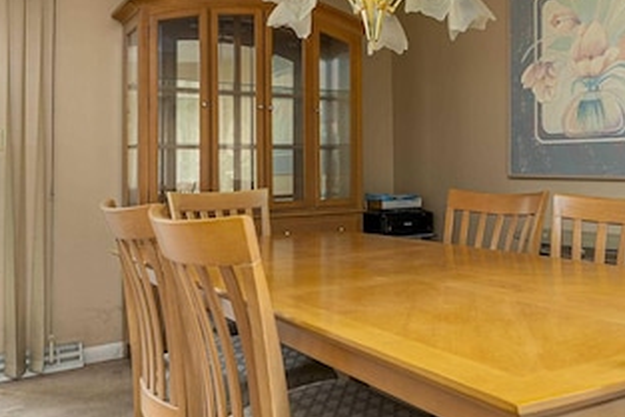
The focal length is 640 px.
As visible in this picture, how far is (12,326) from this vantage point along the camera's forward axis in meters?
3.22

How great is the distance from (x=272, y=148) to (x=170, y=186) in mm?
572

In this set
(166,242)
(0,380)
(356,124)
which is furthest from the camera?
(356,124)

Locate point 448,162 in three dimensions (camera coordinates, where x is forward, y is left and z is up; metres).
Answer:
(3.92, -0.84, 0.28)

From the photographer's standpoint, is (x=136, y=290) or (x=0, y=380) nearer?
(x=136, y=290)

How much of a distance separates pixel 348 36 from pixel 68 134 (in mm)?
1618

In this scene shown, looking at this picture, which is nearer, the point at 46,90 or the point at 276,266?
the point at 276,266

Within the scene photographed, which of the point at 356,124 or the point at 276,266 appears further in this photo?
the point at 356,124

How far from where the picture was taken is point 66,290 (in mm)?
3456

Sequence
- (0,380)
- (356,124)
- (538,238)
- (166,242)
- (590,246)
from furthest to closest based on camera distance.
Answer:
(356,124)
(0,380)
(590,246)
(538,238)
(166,242)

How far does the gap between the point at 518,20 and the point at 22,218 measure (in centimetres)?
272

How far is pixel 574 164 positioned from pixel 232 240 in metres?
2.51

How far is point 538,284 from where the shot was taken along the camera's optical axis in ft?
4.94

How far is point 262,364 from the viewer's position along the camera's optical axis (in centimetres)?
108

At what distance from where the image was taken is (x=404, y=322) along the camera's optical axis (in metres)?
1.16

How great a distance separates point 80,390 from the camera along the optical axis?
9.93 ft

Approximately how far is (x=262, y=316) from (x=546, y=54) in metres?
2.70

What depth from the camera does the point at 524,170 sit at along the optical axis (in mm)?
3356

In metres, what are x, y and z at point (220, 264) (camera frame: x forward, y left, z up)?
(1.07, 0.15, -0.09)

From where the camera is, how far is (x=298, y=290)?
4.89 feet

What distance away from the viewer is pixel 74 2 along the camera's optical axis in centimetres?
349

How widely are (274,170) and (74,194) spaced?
3.44 ft

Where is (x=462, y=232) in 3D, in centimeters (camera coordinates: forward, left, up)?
(245, -59, -10)
